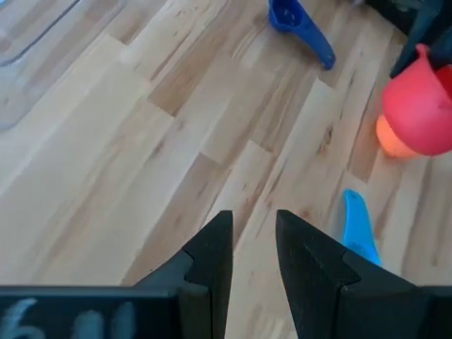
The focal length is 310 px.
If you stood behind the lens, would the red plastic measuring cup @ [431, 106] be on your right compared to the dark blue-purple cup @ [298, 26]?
Yes.
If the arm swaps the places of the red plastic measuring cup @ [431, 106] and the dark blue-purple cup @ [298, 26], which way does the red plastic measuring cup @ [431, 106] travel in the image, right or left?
Left.
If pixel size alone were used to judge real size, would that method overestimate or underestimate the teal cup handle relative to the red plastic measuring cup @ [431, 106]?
Underestimate.
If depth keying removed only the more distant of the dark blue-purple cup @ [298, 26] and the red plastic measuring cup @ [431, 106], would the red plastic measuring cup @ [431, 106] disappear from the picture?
No.
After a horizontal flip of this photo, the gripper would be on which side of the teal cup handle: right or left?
Right.
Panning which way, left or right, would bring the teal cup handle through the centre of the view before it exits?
Right.
